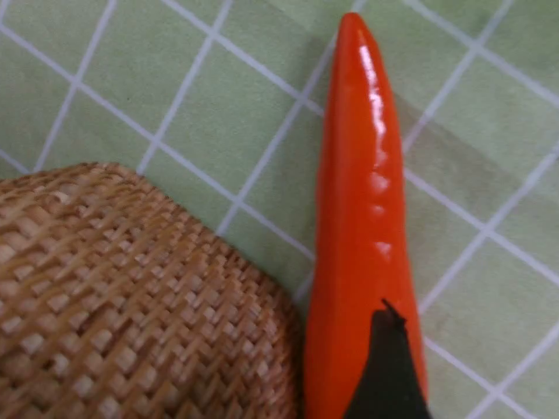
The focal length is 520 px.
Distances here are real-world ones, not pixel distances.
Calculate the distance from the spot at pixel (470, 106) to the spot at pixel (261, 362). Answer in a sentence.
The distance separating the spot at pixel (470, 106) and the spot at pixel (261, 362) is roughly 10.7 cm.
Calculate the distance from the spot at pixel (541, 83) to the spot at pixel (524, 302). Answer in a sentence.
The distance separating the spot at pixel (541, 83) and the spot at pixel (524, 302) is roughly 7.3 cm.
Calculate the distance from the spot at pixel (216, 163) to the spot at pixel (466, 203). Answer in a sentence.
The distance separating the spot at pixel (216, 163) and the spot at pixel (466, 203) is roughly 9.2 cm.
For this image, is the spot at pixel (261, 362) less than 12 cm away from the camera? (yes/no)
no
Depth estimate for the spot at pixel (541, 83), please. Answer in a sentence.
The spot at pixel (541, 83) sits 16.4 cm from the camera.
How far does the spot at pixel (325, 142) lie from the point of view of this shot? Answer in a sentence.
From where the picture was taken, the spot at pixel (325, 142) is about 16.1 cm away.
